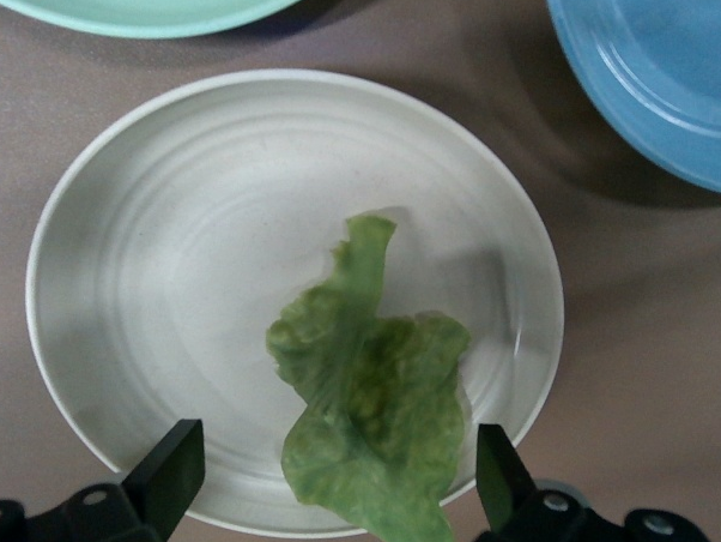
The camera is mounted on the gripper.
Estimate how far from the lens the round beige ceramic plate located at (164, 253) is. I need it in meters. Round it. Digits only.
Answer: 0.18
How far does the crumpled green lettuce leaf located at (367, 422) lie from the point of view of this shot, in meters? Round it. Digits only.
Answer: 0.17
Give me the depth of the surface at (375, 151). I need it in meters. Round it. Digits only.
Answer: 0.16
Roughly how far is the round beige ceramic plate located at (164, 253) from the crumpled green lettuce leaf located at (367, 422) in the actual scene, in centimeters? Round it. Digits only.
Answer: 10
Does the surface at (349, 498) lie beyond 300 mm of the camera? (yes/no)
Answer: no
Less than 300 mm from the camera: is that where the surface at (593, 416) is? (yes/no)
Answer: yes
